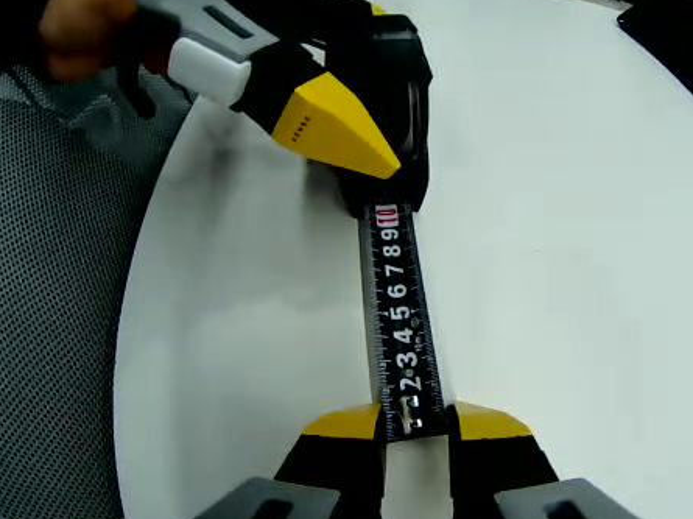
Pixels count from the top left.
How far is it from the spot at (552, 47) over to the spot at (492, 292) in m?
The 3D distance between the spot at (552, 47) and the spot at (492, 292) comes to 0.289 m.

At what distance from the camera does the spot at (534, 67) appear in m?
The photo places the spot at (534, 67) at a depth of 0.220 m.

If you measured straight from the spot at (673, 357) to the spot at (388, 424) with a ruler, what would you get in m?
The 3D distance between the spot at (673, 357) and the spot at (388, 424) comes to 0.149 m.

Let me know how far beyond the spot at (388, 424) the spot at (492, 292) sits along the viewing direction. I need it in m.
Relative to the camera, the spot at (492, 292) is deeper than the spot at (388, 424) by 0.032 m.

